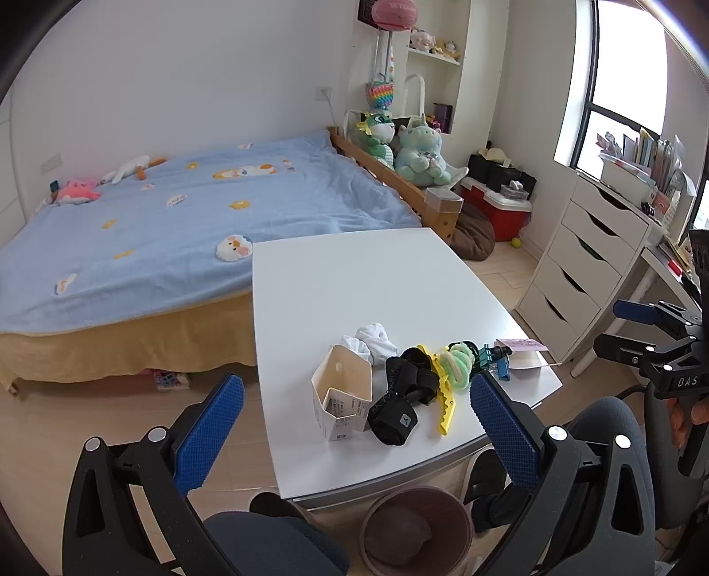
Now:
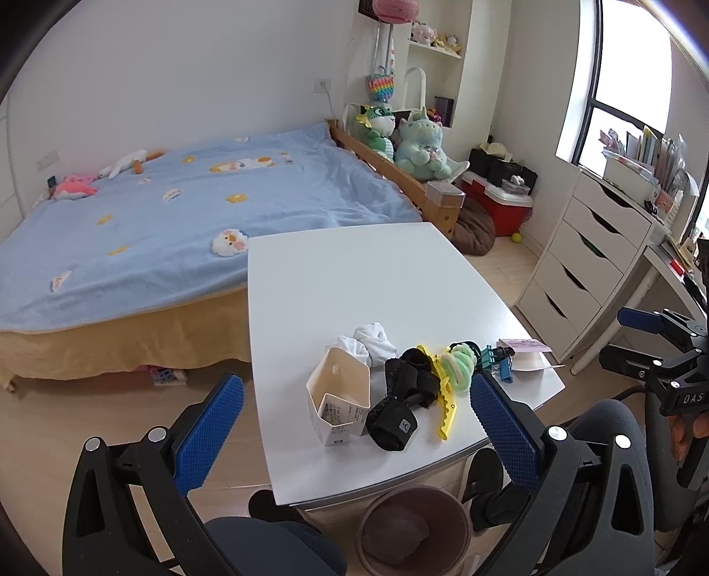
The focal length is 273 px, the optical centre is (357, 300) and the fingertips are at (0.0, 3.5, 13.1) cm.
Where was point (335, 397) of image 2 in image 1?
[339, 391]
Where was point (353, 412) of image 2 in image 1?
[356, 406]
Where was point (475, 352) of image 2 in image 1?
[473, 351]
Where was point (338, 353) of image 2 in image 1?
[341, 351]
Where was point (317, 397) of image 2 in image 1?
[321, 391]
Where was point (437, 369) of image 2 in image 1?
[436, 367]
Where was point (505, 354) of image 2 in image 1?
[503, 353]
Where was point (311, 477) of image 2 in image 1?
[316, 472]
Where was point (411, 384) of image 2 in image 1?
[411, 381]
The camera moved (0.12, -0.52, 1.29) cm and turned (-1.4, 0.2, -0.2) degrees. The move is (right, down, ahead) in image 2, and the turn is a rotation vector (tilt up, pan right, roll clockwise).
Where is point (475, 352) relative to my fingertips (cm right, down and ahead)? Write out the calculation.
Match in image 1: (473, 351)
Lens distortion: small
Corrected for the turn = (473, 351) rotated by (1.4, -0.2, 0.2) degrees = (471, 344)
Parallax in y = 344 - 352 = -8 px, too small to triangulate
Depth by eye ≈ 27.8 cm
Right of the camera ≈ 12.9 cm
Down from the camera ≈ 5.7 cm
From the fingertips = (right, down, depth) - fingertips = (12.9, 5.7, 27.8) - (0.0, 3.5, 13.1) = (12.9, 2.2, 14.7) cm
Between the fingers? no
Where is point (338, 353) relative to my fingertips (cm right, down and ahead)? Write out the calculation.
Match in image 1: (341, 351)
Lens distortion: small
Corrected for the turn = (341, 351) rotated by (1.4, -0.2, 0.2) degrees = (340, 344)
Parallax in y = 344 - 353 = -9 px, too small to triangulate
Depth by eye ≈ 20.5 cm
Right of the camera = (x - centre x) · depth / focal length = (338 - 357) · 20.5 / 273 = -1.4 cm
Down from the camera = (y - centre y) · depth / focal length = (353 - 300) · 20.5 / 273 = 4.0 cm
From the fingertips = (right, down, depth) - fingertips = (-1.4, 4.0, 20.5) - (0.0, 3.5, 13.1) = (-1.4, 0.5, 7.4) cm
Between the fingers? no
